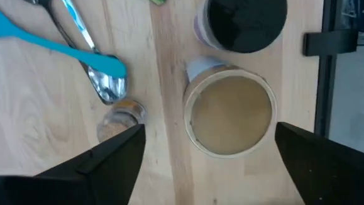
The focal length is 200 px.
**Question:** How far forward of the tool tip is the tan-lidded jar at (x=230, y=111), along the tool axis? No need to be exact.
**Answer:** The tan-lidded jar at (x=230, y=111): 2 cm.

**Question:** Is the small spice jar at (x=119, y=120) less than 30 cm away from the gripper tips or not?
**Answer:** Yes

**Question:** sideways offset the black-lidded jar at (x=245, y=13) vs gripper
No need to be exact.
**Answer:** My estimate is 2 cm right.

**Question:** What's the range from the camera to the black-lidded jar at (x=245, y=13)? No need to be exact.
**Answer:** I'd estimate 11 cm.

